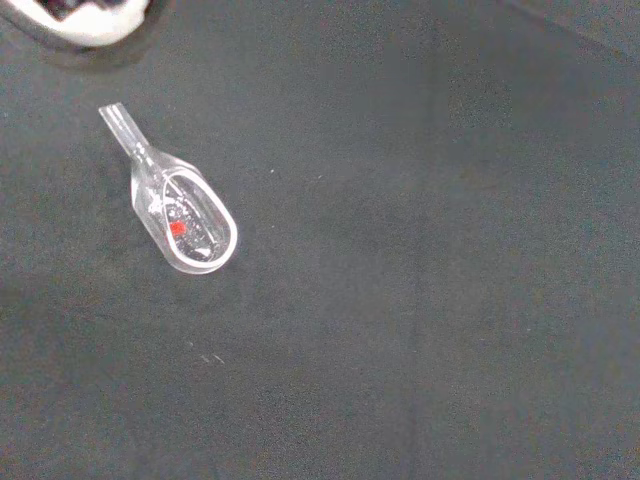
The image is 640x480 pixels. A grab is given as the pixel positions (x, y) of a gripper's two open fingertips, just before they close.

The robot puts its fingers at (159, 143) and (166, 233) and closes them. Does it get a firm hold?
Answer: No

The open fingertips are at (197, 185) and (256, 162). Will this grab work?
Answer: No

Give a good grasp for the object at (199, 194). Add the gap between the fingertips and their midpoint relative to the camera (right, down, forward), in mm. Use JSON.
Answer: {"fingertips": [[123, 212], [208, 179]], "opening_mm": 48, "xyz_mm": [-78, -23, 307]}

